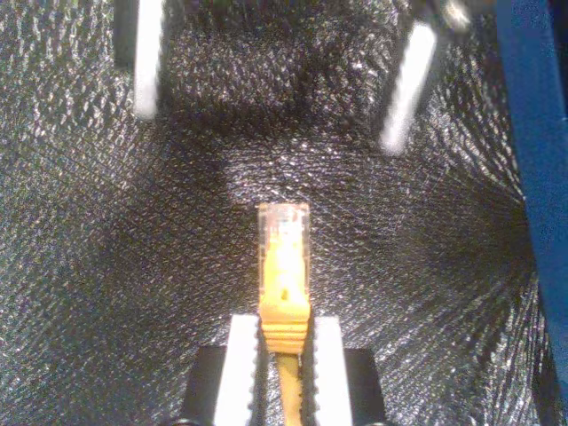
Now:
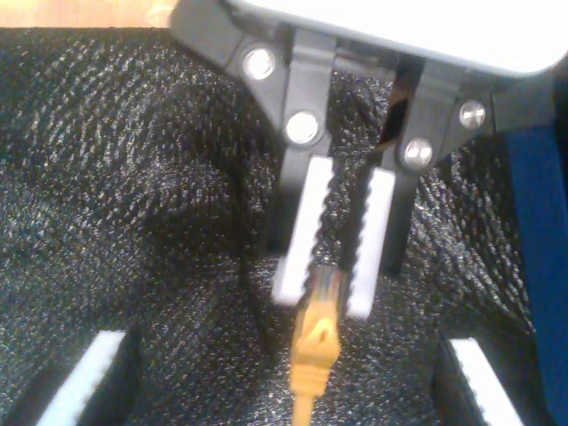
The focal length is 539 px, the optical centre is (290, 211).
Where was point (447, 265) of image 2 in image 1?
[432, 140]
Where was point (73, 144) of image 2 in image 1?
[10, 43]
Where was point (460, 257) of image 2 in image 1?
[445, 130]
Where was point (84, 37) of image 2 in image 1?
out of view
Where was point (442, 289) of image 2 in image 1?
[427, 165]
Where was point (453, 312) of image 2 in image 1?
[441, 188]
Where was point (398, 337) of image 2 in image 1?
[384, 219]
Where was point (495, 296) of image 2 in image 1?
[483, 167]
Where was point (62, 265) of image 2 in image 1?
[22, 179]
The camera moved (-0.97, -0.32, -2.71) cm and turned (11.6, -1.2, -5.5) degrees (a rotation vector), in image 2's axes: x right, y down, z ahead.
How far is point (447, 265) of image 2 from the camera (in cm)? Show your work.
In image 1: (432, 140)
Lens distortion: small
Corrected for the turn = (432, 140) rotated by (-11.6, 1.2, 5.5) degrees = (445, 264)
Disparity in x = 445 − 447 = -2 px, too small to triangulate
Depth ≈ 47.6 cm
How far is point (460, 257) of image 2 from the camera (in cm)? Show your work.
In image 1: (445, 130)
Lens distortion: small
Corrected for the turn = (445, 130) rotated by (-11.6, 1.2, 5.5) degrees = (458, 255)
Disparity in x = 458 − 460 = -2 px, too small to triangulate
Depth ≈ 47.9 cm
